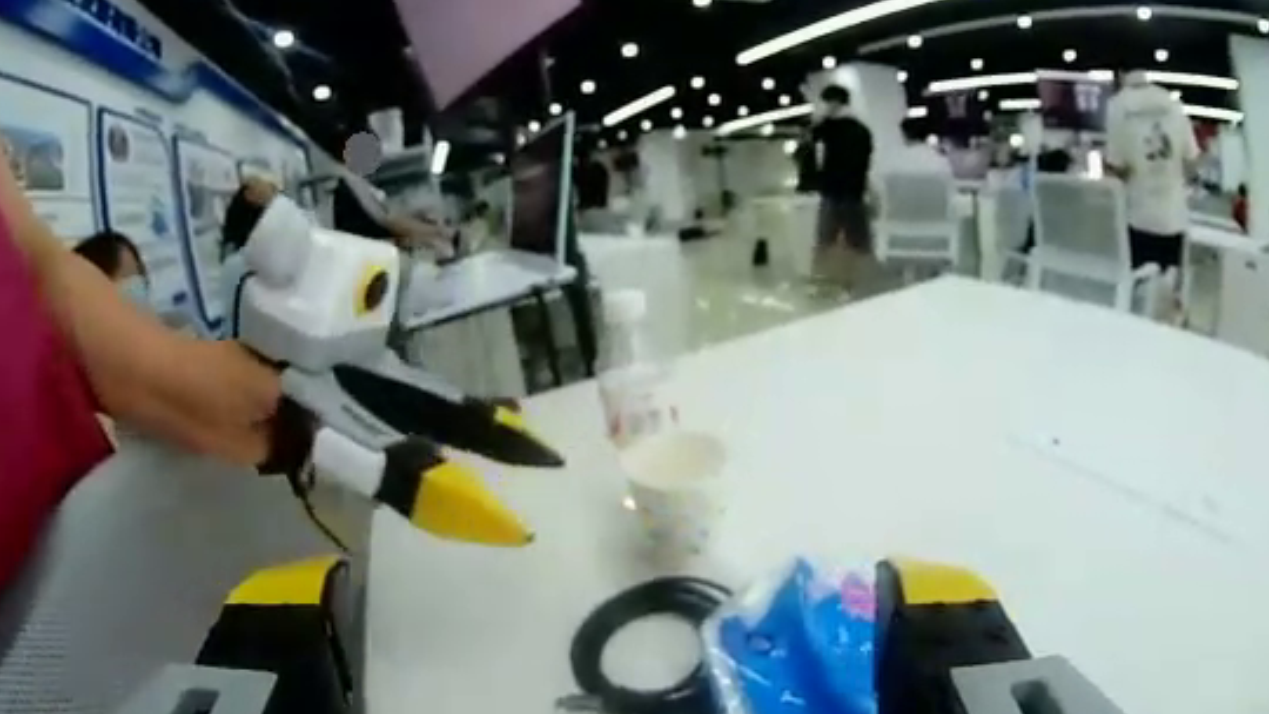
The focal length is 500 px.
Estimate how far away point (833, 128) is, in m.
3.119
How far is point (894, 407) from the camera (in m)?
0.476
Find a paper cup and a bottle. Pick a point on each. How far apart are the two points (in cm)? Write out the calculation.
Paper cup: pixel (673, 466), depth ≈ 31.8 cm
Bottle: pixel (635, 372), depth ≈ 36.2 cm
Gap across the image ≈ 6.4 cm
Depth gap = 36.2 - 31.8 = 4.4 cm
Total distance = sqrt(gap across the image^2 + depth gap^2) = sqrt(6.4^2 + 4.4^2) = 7.8 cm
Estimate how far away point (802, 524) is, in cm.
33.9
